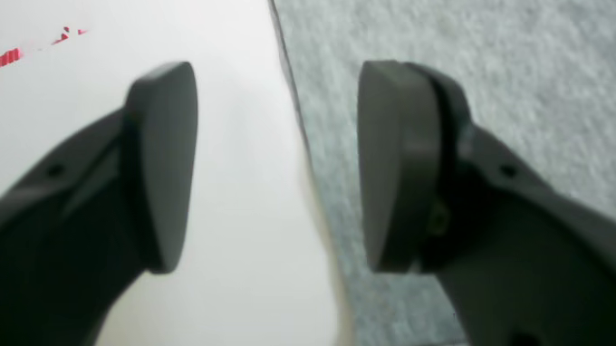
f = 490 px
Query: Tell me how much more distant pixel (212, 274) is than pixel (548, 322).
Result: 0.147 meters
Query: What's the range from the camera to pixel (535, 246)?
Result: 0.073 meters
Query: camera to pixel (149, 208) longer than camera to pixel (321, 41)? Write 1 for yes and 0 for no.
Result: 0
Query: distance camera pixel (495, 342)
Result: 0.085 meters
